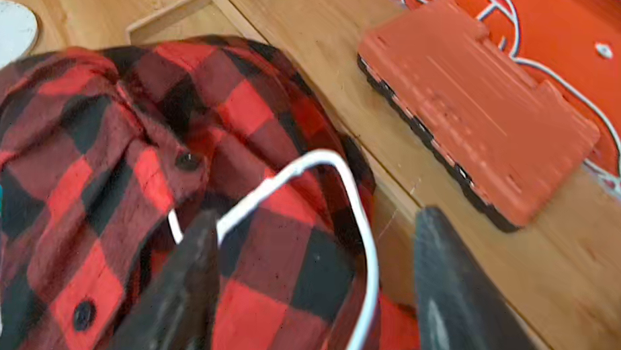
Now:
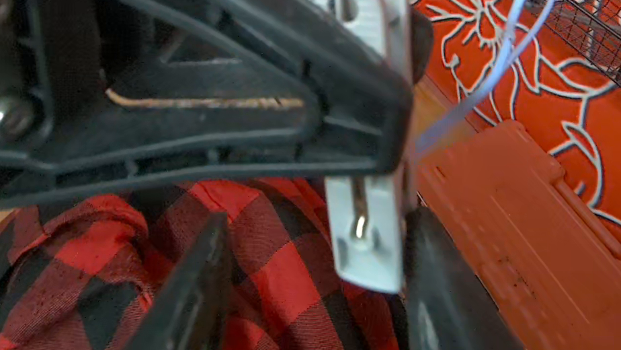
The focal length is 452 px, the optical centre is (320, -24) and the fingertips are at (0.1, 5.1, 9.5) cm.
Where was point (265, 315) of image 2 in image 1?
[229, 129]
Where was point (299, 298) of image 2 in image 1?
[256, 117]
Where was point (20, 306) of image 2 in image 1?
[13, 128]
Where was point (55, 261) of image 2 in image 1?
[38, 95]
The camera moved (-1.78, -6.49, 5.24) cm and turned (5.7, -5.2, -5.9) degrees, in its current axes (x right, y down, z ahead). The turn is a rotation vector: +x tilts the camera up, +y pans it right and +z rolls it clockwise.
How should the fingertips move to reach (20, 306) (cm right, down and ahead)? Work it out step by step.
Match in image 1: (13, 128)
Lens distortion: small
With the camera's turn undone = (13, 128) rotated by (-5.7, 5.2, 5.9) degrees = (45, 139)
Disparity in y = 139 - 306 = -167 px
Pixels from centre = 139 - (-24) = 163 px
Depth = (focal length · move down - pixels from centre · move ahead) / disparity = (452 · (-6.49) - 163 · 5.24) / (-167) = (-2933.48 - 854.12) / (-167) = -3787.6 / (-167) = 22.7 cm
Right of the camera ≈ -15.1 cm
Down from the camera ≈ 15.5 cm
From the fingertips = (right, down, depth) - fingertips = (-15.1, 15.5, 22.7) - (0.1, 5.1, 9.5) = (-15.2, 10.4, 13.2) cm
Between the fingers? no
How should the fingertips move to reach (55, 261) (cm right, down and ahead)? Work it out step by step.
Match in image 1: (38, 95)
Lens distortion: small
With the camera's turn undone = (38, 95) rotated by (-5.7, 5.2, 5.9) degrees = (73, 110)
Disparity in y = 110 - 261 = -151 px
Pixels from centre = 110 - (-24) = 134 px
Depth = (focal length · move down - pixels from centre · move ahead) / disparity = (452 · (-6.49) - 134 · 5.24) / (-151) = (-2933.48 - 702.16) / (-151) = -3635.64 / (-151) = 24.1 cm
Right of the camera ≈ -14.2 cm
Down from the camera ≈ 14.2 cm
From the fingertips = (right, down, depth) - fingertips = (-14.2, 14.2, 24.1) - (0.1, 5.1, 9.5) = (-14.3, 9.1, 14.6) cm
Between the fingers? no
